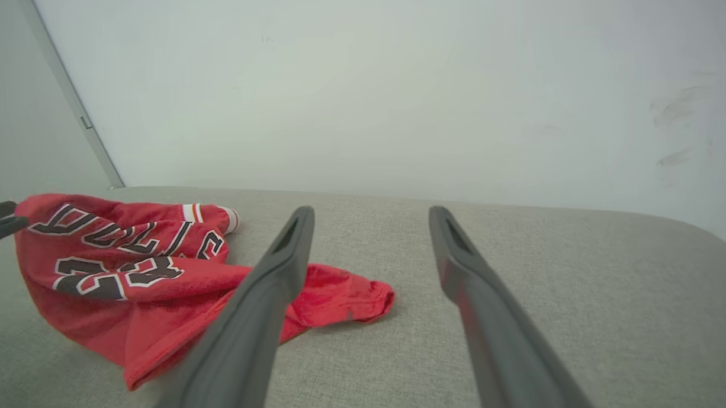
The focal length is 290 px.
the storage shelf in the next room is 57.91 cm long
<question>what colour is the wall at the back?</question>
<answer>white, or off-white</answer>
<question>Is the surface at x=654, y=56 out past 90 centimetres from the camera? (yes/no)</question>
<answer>no</answer>
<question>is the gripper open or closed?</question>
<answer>open</answer>
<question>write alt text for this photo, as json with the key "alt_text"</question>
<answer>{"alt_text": "a crumpled red jersey with dark, white-outlined lettering on a grey surface, seen between two gripper fingers"}</answer>
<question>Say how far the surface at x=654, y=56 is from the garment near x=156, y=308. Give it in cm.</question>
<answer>71.3 centimetres</answer>
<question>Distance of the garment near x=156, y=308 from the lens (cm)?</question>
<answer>23.2 centimetres</answer>
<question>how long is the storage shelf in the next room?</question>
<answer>57.91 cm</answer>
